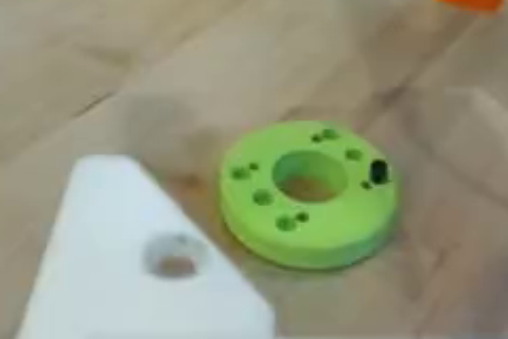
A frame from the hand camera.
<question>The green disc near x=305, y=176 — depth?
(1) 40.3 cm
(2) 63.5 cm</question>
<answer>1</answer>
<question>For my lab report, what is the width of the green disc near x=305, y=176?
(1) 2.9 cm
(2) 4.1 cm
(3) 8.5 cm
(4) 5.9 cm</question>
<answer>3</answer>
